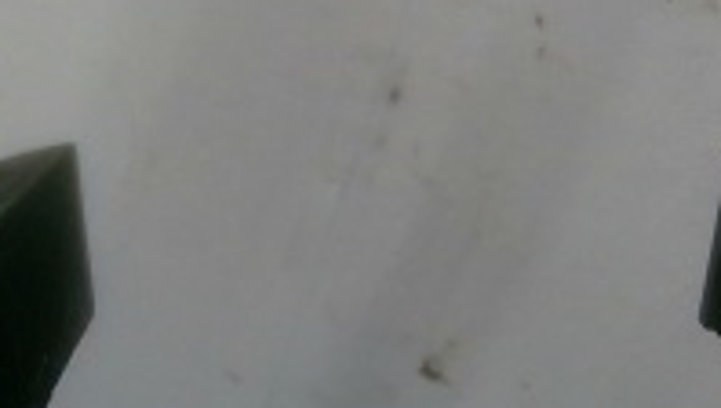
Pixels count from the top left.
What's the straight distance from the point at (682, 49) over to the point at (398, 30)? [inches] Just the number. 2.8
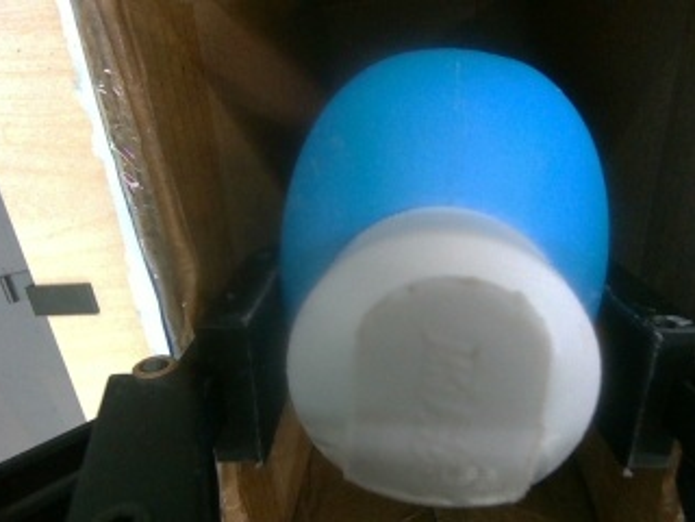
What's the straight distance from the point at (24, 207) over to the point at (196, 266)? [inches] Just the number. 10.9
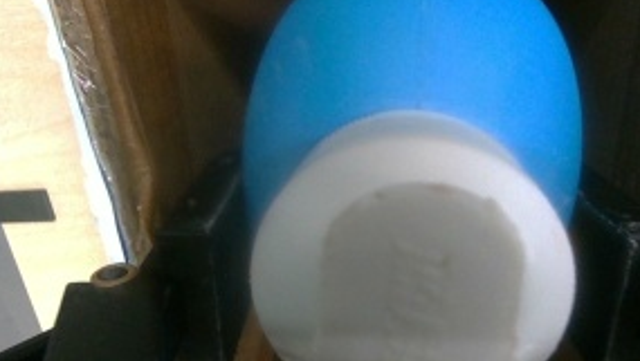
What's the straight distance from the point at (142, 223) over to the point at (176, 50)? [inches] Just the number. 1.2
